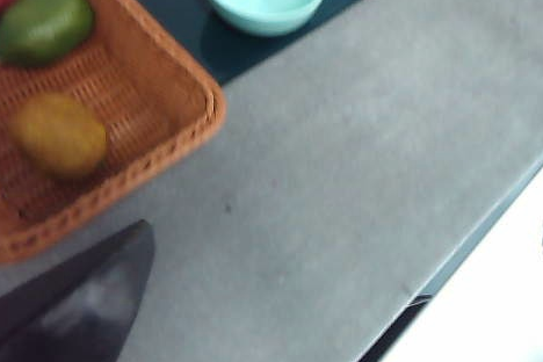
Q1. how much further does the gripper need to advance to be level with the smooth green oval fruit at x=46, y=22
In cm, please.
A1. 30.9 cm

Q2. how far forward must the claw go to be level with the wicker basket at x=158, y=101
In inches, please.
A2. 12.4 in

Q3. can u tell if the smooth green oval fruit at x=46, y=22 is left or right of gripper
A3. Left

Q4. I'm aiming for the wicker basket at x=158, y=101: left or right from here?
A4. Left

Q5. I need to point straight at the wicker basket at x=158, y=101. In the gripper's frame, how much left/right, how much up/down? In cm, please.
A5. Left 16.4 cm and down 8.3 cm

